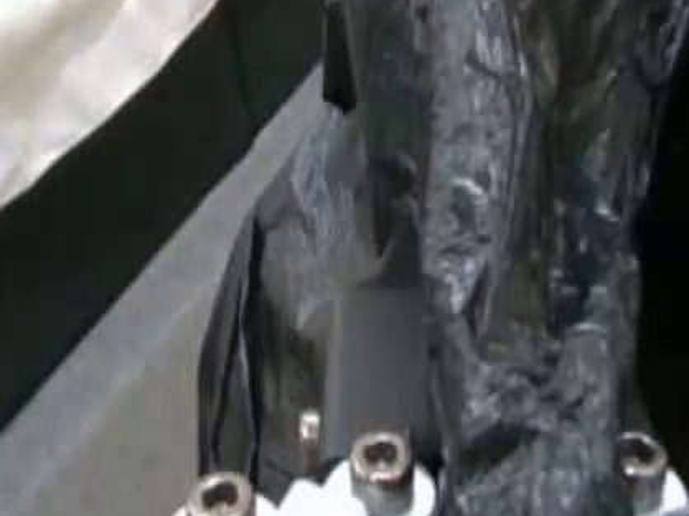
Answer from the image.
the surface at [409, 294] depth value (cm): 12
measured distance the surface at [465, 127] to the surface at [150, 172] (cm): 40
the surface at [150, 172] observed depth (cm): 48
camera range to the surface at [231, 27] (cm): 53
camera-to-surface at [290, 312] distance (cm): 15
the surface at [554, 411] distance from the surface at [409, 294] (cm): 3
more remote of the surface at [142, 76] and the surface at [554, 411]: surface at [142, 76]
